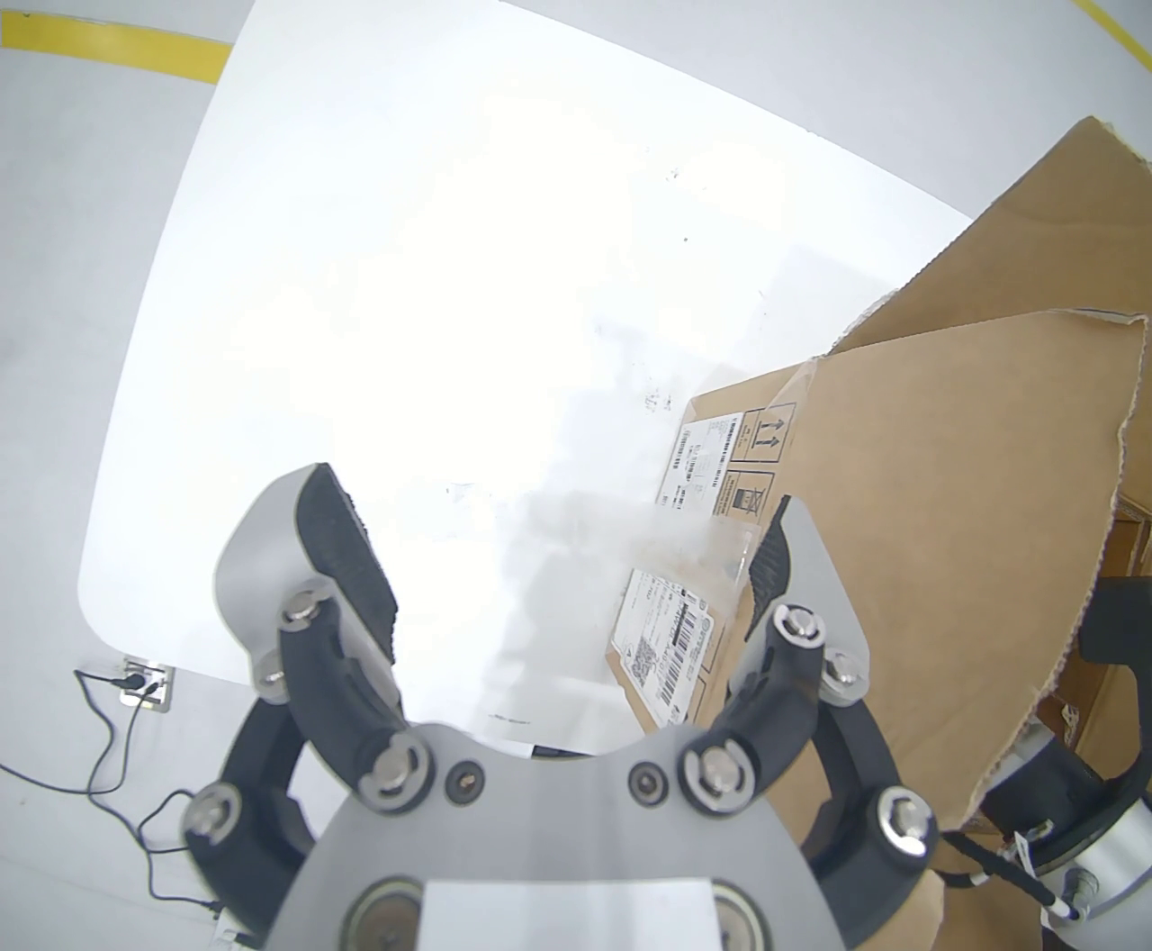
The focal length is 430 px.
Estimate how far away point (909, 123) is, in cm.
103.6
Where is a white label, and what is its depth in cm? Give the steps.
Position in the image: (661, 632)
Edges: (642, 698), (676, 586)
Size in pixels = √((676 − 642)² + (698 − 586)²) = 117 px
Physical size ≈ 7.8 cm
Distance from the camera = focal length × physical size ÷ size in pixels = 430 × 7.8 ÷ 117 = 28.7 cm
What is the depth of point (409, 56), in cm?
31.6
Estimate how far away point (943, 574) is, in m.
0.12
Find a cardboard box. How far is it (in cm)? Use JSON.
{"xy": [966, 447], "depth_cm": 12.6}
